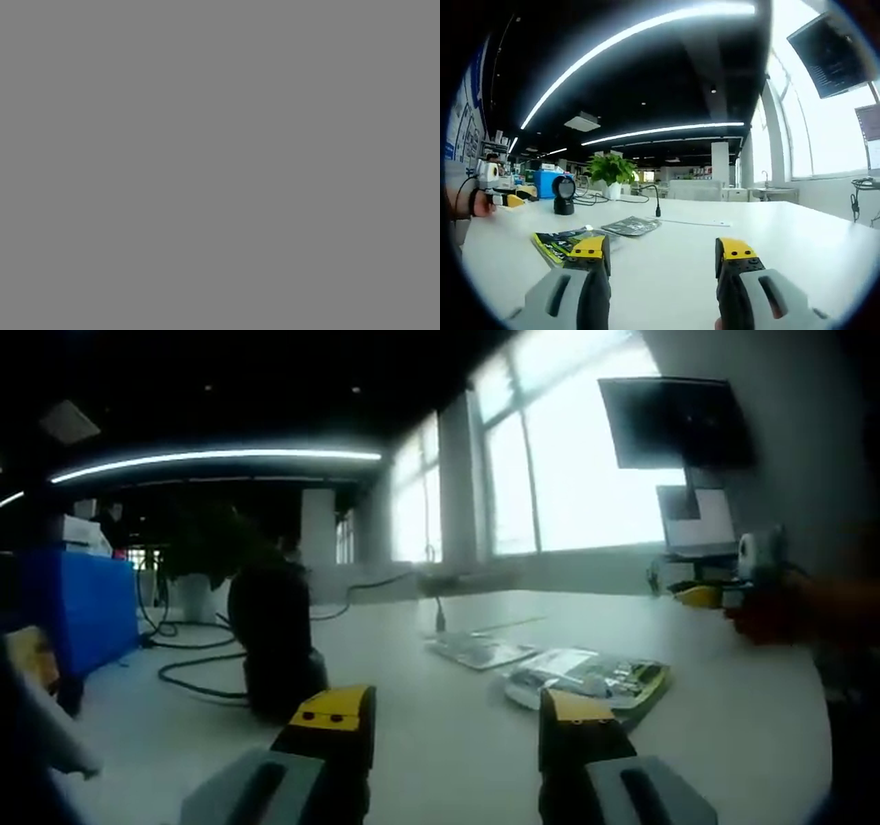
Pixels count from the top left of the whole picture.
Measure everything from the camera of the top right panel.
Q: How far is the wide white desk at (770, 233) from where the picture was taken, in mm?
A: 276 millimeters
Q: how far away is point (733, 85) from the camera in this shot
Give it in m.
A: 2.323 meters
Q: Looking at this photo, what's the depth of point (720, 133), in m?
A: 4.650 meters
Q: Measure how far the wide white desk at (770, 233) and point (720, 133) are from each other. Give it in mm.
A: 4841 millimeters
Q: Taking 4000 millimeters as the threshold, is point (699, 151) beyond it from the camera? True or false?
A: true
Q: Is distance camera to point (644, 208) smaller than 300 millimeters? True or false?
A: false
